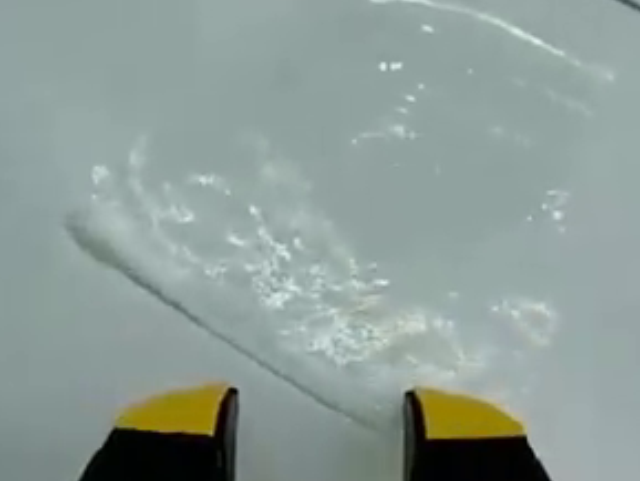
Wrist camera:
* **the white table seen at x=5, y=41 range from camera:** 0.23 m.
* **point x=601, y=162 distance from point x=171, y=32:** 0.23 m.
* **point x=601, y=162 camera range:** 0.18 m.
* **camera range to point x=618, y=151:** 0.19 m.
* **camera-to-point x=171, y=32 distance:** 0.23 m.
